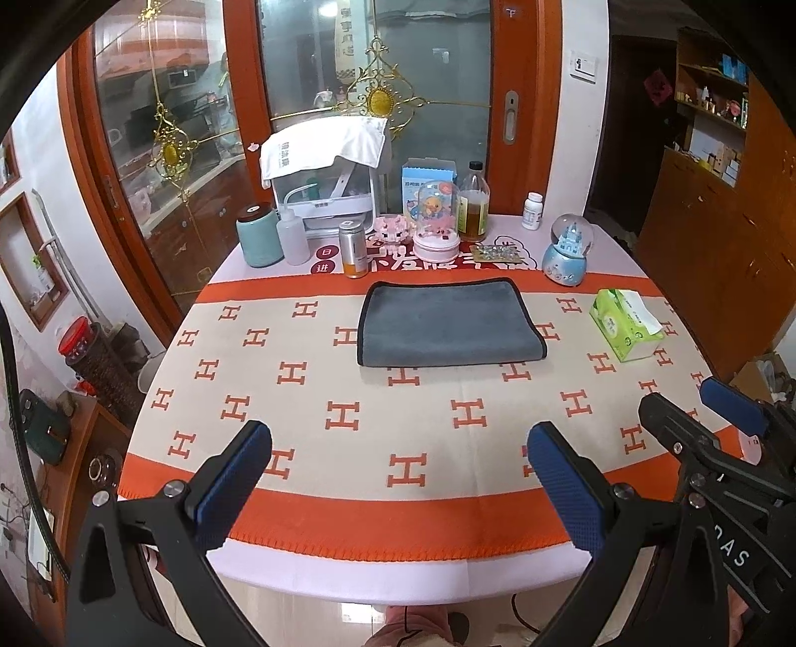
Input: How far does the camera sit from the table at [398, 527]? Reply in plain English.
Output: About 0.308 meters from the camera.
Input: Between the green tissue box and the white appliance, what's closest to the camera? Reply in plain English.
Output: That would be the green tissue box.
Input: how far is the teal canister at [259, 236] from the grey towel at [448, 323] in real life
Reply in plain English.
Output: Straight line: 0.464 meters.
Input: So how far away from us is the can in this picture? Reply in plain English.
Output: It's about 0.586 meters away.
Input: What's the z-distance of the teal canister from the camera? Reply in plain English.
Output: Roughly 0.625 meters from the viewpoint.
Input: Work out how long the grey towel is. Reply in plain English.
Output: Probably 0.298 meters.
